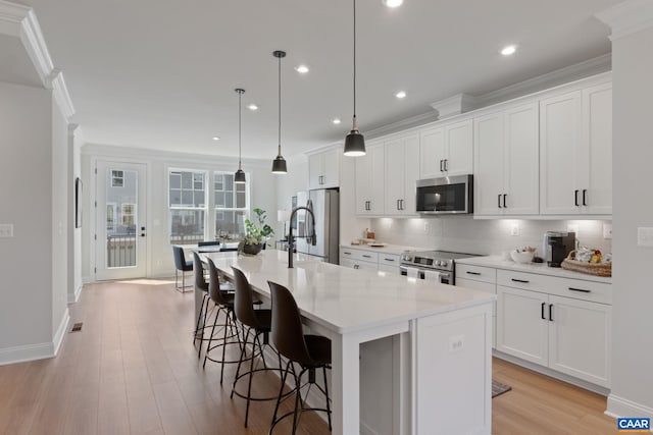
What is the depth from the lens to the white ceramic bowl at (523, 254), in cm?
336.7
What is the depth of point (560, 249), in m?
3.13
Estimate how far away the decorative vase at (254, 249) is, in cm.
389.5
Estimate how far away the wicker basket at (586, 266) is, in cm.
274.6
